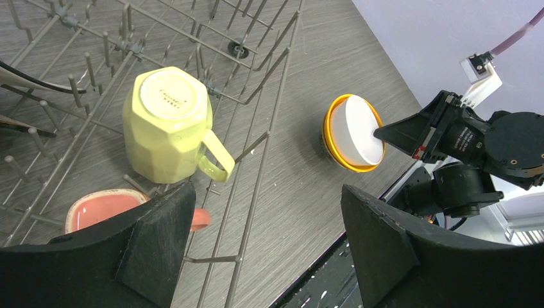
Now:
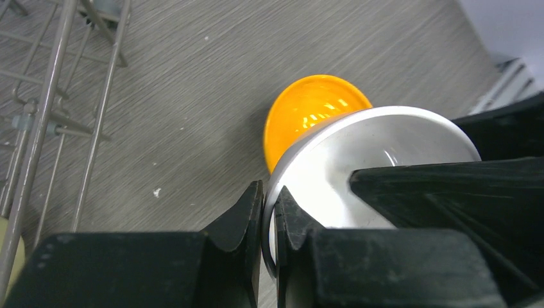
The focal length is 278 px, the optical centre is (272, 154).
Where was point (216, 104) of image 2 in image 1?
[286, 110]
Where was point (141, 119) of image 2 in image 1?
[246, 107]
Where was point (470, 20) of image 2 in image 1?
[417, 101]
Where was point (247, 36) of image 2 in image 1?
[302, 80]
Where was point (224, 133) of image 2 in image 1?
[290, 127]
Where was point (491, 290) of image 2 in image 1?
on the gripper
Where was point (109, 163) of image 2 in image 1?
[227, 127]
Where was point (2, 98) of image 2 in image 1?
hidden
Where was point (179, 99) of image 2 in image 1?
[266, 103]
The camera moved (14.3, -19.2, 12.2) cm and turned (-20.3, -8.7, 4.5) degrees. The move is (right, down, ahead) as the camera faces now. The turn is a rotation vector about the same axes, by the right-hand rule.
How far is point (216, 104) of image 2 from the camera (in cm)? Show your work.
In image 1: (286, 110)
Lens distortion: small
With the camera's turn undone = (286, 110) rotated by (20.3, 8.7, -4.5) degrees = (326, -7)
Parallax in y = -7 − 104 = -111 px
Pixels from centre = -7 − 154 = -161 px
Depth = (focal length × move down − pixels from centre × move ahead) / parallax = (278 × (-19.2) − (-161) × 12.2) / (-111) = (-5337.6 − (-1964.2)) / (-111) = -3373.4 / (-111) = 30.4 cm
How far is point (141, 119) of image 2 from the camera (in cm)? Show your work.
In image 1: (246, 107)
Lens distortion: small
With the camera's turn undone = (246, 107) rotated by (20.3, 8.7, -4.5) degrees = (280, -5)
Parallax in x = 280 − 141 = 139 px
Pixels from centre = 280 − 272 = 8 px
Depth = (focal length × move right − pixels from centre × move ahead) / parallax = (278 × 14.3 − 8 × 12.2) / 139 = (3975.4 − 97.6) / 139 = 3877.8 / 139 = 27.9 cm
